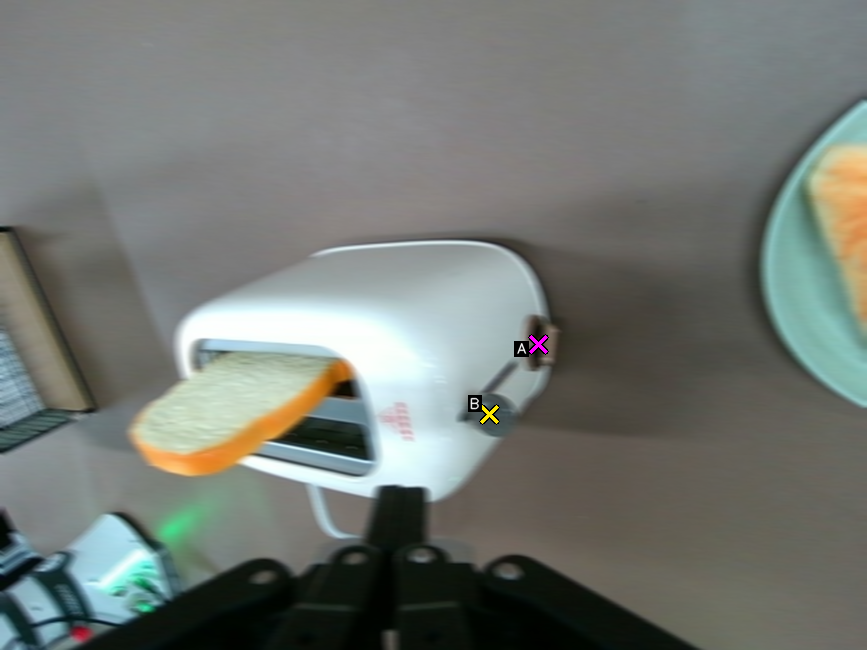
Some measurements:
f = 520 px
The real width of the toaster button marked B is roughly 23 mm.
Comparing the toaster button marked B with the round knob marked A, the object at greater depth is the round knob.
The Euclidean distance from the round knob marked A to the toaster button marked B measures 100 mm.
